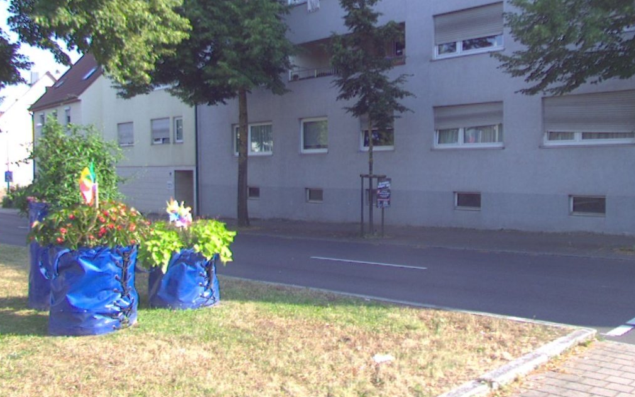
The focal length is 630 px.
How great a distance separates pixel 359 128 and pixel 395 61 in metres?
2.61

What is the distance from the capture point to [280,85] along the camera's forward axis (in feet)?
69.9

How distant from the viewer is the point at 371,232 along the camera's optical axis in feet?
60.1

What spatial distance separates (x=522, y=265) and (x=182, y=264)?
7314 mm

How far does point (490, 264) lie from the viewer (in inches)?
474

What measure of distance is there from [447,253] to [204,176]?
1630 centimetres

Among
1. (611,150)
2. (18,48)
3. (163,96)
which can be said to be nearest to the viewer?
(18,48)

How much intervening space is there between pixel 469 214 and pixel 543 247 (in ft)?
13.7

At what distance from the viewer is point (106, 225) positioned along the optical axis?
5.82 meters

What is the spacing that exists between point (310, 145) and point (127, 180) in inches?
646

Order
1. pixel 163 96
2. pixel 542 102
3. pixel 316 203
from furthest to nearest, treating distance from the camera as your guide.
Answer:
pixel 163 96 > pixel 316 203 > pixel 542 102

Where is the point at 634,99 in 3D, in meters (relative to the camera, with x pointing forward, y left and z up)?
(15.11, -7.79, 2.36)

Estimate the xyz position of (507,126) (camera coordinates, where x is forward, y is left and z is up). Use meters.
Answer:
(17.45, -5.36, 1.96)

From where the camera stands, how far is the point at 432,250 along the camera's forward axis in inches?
599

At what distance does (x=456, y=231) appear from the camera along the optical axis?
1853 cm

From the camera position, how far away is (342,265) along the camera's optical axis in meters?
12.1

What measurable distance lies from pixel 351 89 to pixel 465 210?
4.94m

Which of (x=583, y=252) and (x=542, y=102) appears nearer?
(x=583, y=252)

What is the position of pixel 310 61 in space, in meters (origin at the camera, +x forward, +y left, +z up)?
(24.88, 0.25, 5.29)

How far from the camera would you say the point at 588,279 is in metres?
9.92

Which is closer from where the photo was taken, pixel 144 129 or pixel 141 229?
pixel 141 229

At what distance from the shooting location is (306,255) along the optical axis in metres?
14.0

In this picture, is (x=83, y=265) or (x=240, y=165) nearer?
(x=83, y=265)
